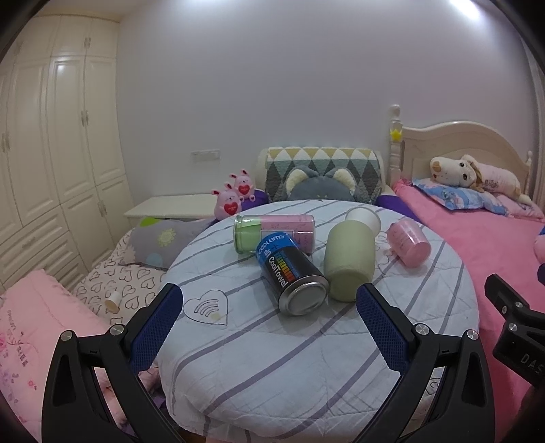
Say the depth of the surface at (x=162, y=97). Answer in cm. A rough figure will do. 125 cm.
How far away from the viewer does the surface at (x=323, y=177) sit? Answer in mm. 1006 mm.
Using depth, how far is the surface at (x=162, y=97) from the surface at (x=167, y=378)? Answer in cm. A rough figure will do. 172 cm.
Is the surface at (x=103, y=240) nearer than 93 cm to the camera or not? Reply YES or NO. NO.
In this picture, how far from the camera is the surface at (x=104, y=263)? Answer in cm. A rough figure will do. 105 cm.
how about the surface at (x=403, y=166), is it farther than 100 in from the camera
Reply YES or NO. NO.
